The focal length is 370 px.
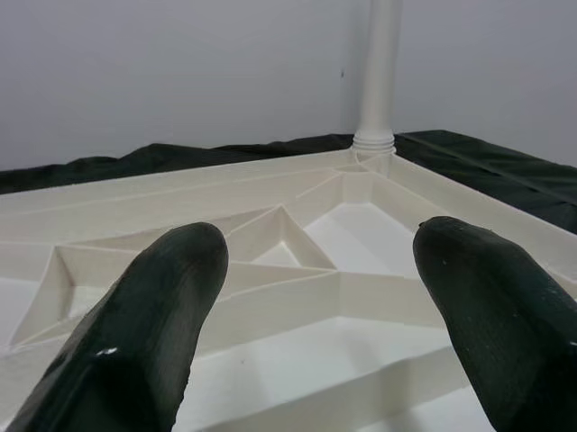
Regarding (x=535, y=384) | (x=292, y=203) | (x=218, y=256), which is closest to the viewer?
(x=535, y=384)

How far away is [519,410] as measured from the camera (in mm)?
65

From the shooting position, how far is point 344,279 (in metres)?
0.21

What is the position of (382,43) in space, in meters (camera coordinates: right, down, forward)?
(0.099, -0.191, 0.392)

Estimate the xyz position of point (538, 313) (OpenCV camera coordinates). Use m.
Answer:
(0.041, 0.016, 0.060)

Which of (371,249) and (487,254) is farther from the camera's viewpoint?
(371,249)

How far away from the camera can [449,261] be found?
3.34 inches

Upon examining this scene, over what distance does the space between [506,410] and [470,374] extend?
0.01 meters

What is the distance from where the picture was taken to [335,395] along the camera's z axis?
0.477 ft

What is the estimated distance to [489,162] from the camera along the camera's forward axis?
52.2cm

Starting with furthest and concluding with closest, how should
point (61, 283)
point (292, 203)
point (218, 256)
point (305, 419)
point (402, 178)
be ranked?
1. point (402, 178)
2. point (292, 203)
3. point (61, 283)
4. point (305, 419)
5. point (218, 256)

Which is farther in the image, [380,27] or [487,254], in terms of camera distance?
[380,27]

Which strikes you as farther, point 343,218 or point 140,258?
point 343,218

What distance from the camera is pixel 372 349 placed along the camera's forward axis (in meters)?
0.18

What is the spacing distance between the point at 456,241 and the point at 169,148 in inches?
20.98

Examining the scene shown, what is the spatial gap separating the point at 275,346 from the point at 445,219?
0.402 feet

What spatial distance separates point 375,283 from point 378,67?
0.29m

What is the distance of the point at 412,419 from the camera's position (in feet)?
0.50

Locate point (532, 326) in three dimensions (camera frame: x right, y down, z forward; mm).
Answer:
(40, 18, 60)

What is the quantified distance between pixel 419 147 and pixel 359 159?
0.24 meters

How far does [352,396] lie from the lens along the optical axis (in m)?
0.15

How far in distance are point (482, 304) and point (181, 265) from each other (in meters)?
0.06

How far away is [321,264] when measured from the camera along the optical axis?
0.23 m
